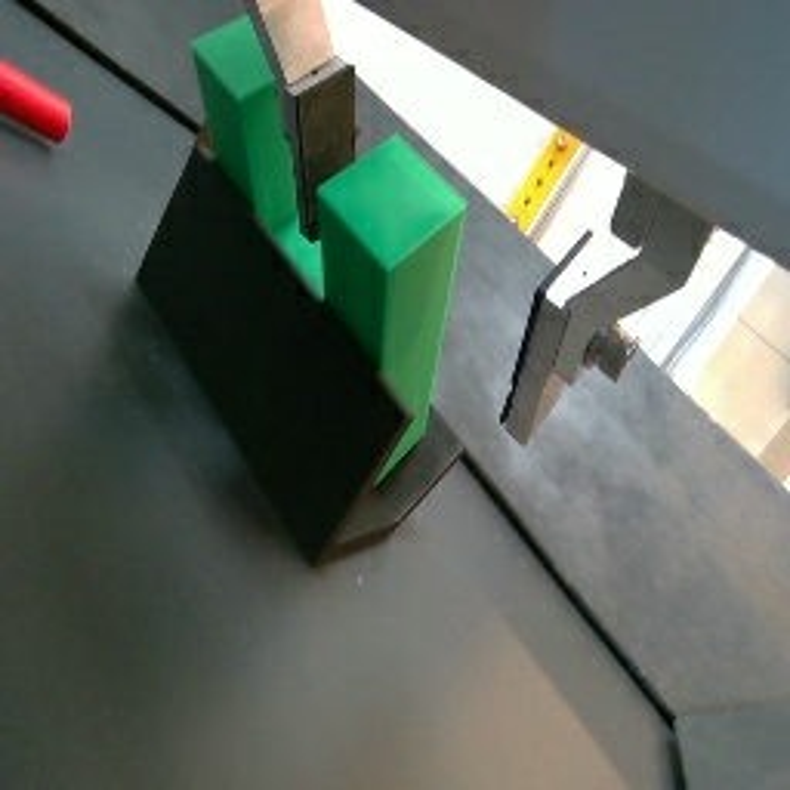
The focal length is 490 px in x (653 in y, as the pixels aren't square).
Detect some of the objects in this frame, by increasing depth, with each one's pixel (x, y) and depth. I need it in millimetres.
1. green U-shaped block: [384, 260]; 124 mm
2. black block holder: [291, 387]; 159 mm
3. red cylinder: [35, 106]; 202 mm

